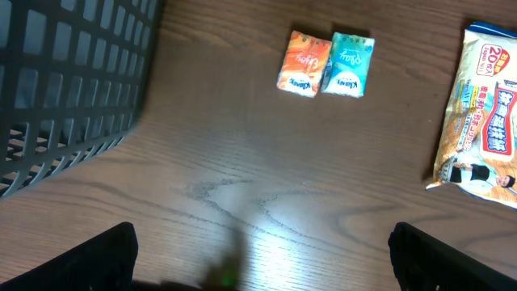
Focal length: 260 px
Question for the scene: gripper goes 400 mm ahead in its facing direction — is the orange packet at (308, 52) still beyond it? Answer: no
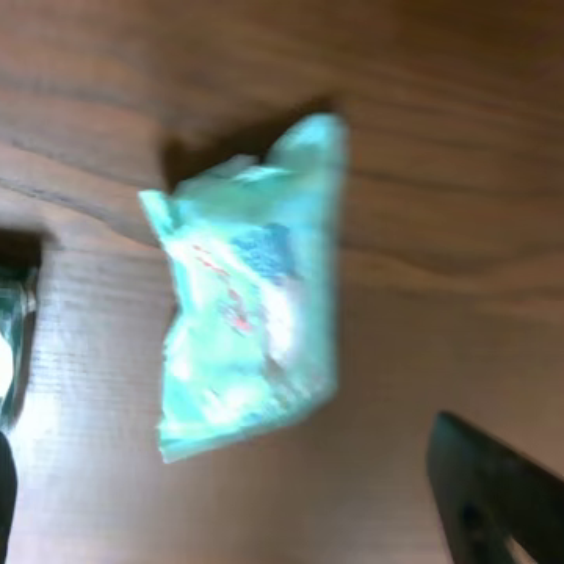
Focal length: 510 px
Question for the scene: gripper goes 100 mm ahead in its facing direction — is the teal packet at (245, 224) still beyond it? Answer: no
